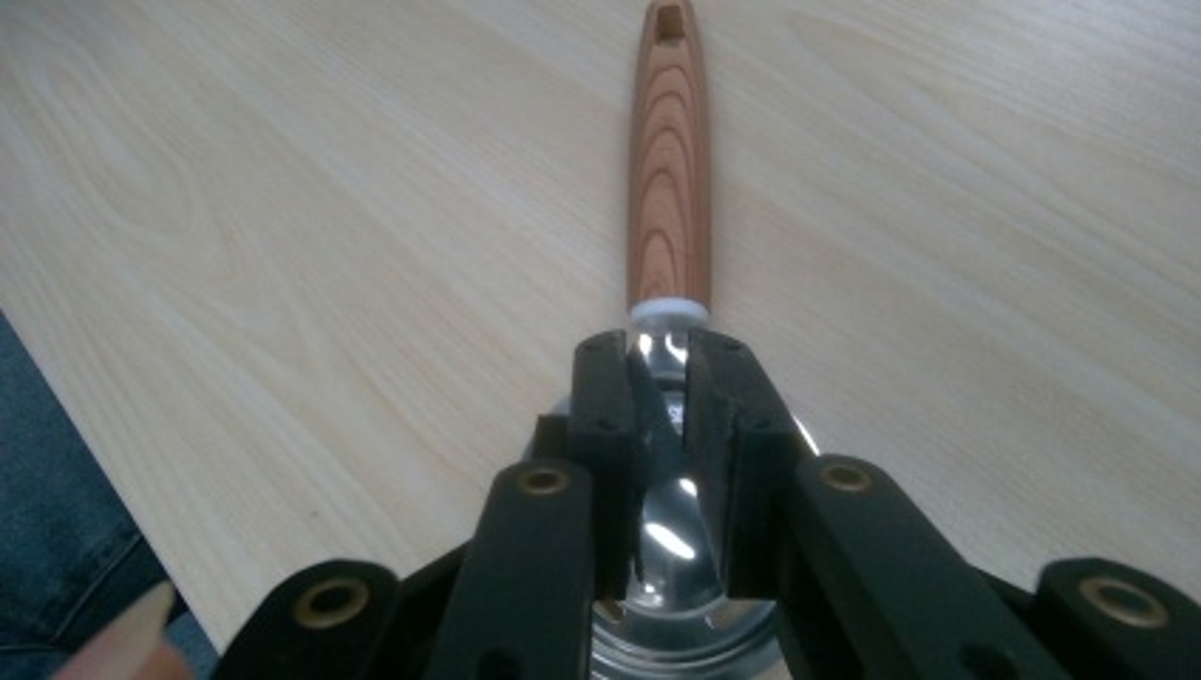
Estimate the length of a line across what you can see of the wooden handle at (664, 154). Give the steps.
Physical size ≈ 2.1 cm
Edges: (633, 154), (706, 154)
Apparent size = 706 - 633 = 73 px
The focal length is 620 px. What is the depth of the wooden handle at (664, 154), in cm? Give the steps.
Depth = focal length * physical size / apparent size = 620 * 2.1 / 73 = 17.8 cm
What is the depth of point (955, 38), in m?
0.199
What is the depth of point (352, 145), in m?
0.226
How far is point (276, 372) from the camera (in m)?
0.194
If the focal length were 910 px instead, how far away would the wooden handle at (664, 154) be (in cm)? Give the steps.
Depth = focal length * physical size / apparent size = 910 * 2.1 / 73 = 26.2 cm
